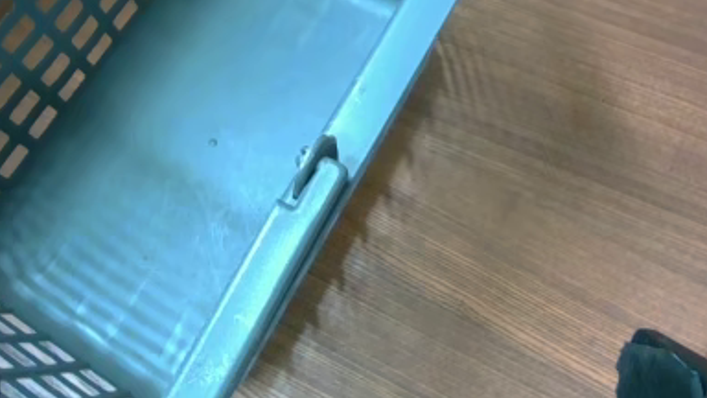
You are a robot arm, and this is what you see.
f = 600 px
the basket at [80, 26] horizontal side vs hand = left
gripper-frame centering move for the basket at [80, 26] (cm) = 17.3 left and 3.7 down
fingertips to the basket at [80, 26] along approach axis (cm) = 37.4
